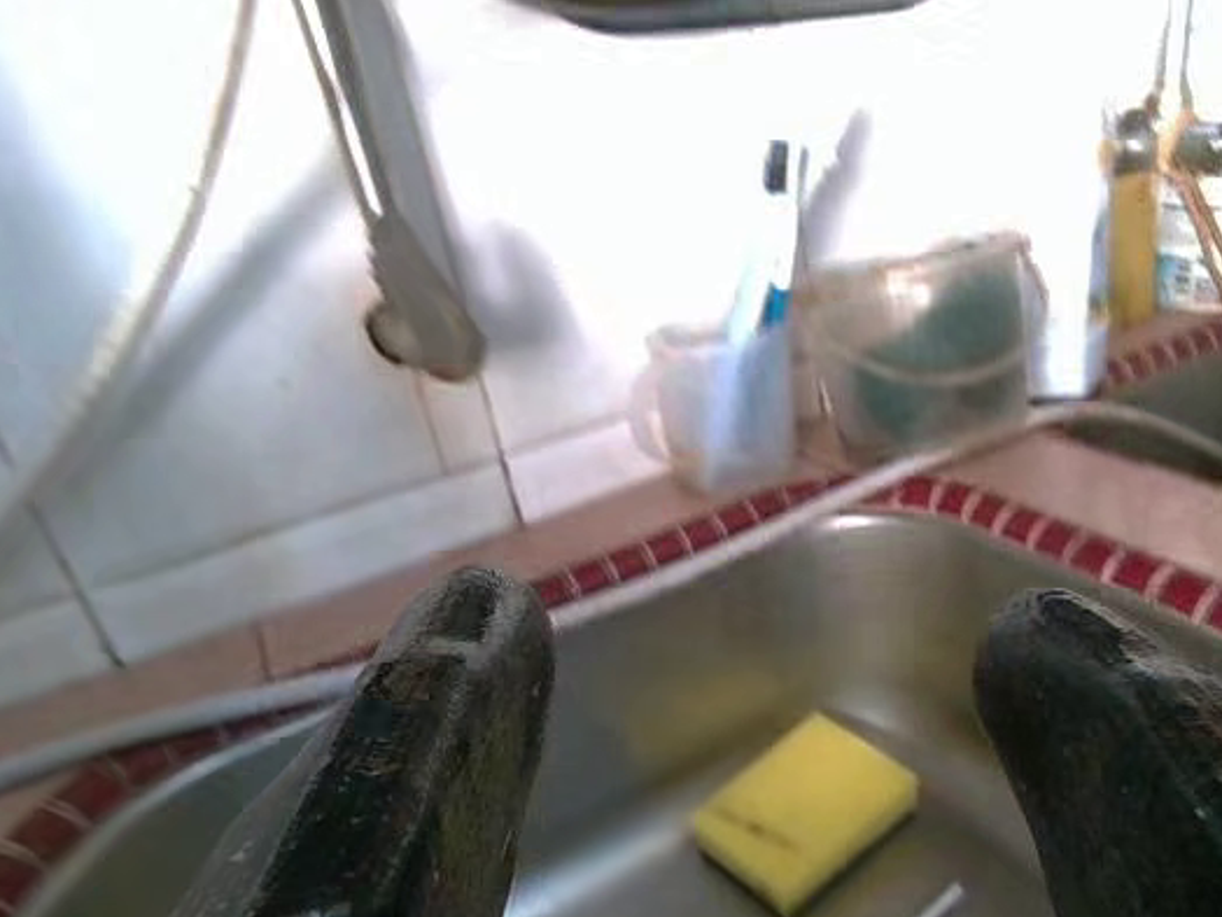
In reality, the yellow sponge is 0.066 m wide.
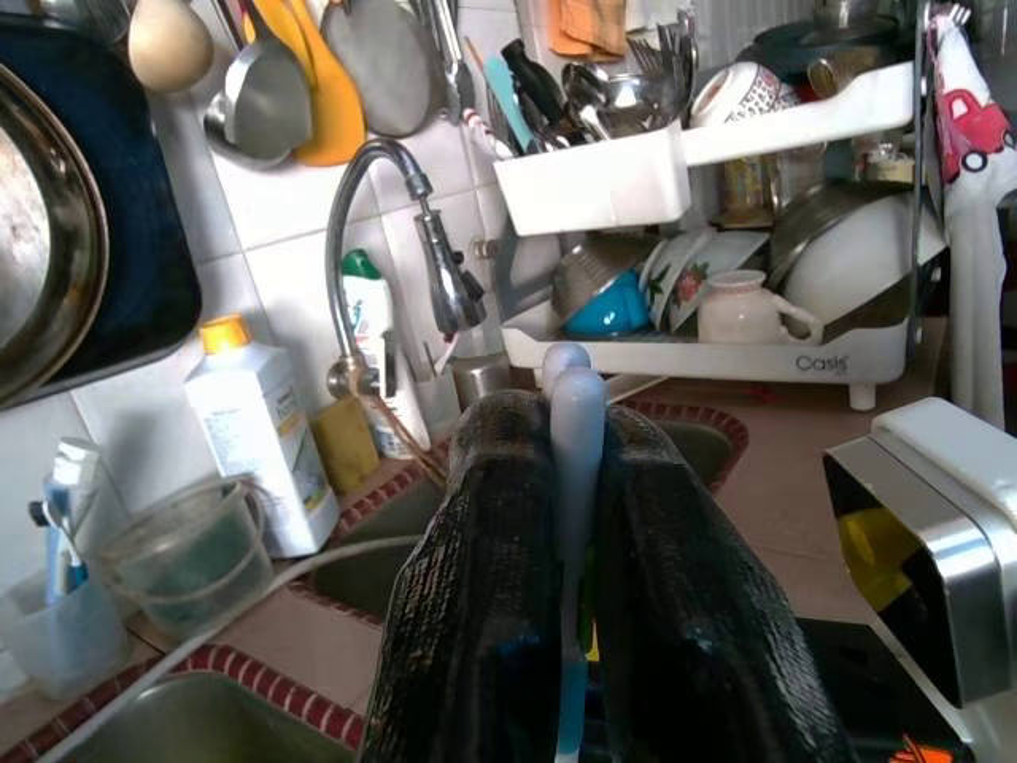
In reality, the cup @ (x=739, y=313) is 0.102 m wide.
